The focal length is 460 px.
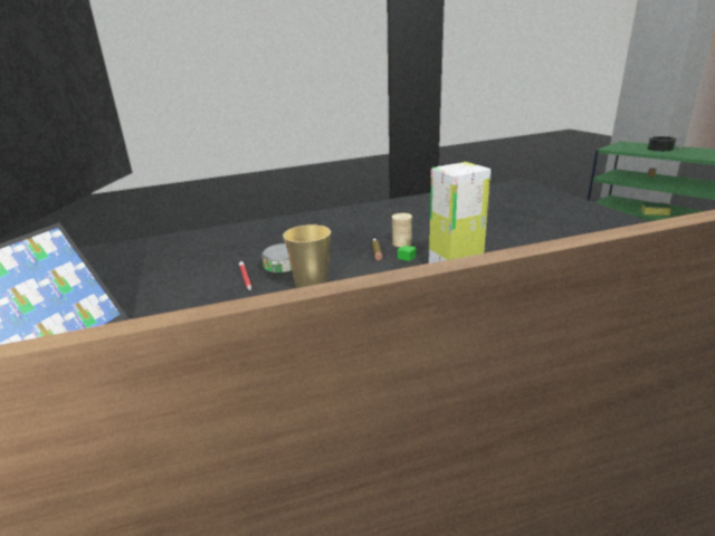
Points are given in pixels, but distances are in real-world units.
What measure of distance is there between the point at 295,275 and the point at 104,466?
1.773 feet

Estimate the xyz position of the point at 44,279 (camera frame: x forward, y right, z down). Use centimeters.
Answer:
(70.0, -50.5, 1.9)

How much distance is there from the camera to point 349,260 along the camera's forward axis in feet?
3.241

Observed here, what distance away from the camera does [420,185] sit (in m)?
2.871

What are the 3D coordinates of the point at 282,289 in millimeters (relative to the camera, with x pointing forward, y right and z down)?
(878, -146, 42)

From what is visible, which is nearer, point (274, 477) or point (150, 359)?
point (150, 359)

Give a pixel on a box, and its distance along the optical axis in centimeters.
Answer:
(458, 211), 81.4 centimeters

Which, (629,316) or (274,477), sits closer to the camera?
(274,477)

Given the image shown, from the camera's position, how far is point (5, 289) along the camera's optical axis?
2.142 feet

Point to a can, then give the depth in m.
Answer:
[276,259], 0.929 m

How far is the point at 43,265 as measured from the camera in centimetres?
70.8

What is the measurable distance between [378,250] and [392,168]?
1.864m

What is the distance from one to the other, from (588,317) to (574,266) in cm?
6.3

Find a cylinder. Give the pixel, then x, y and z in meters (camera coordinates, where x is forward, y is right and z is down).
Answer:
(401,229), at (1.025, 0.096, -0.085)

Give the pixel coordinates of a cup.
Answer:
(308, 254)

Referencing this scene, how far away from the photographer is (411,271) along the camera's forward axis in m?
0.379

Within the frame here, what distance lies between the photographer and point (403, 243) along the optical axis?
1.040 m

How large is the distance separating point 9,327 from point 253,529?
1.625ft

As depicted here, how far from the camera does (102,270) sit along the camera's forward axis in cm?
99.6

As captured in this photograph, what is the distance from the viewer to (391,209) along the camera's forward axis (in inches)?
50.67
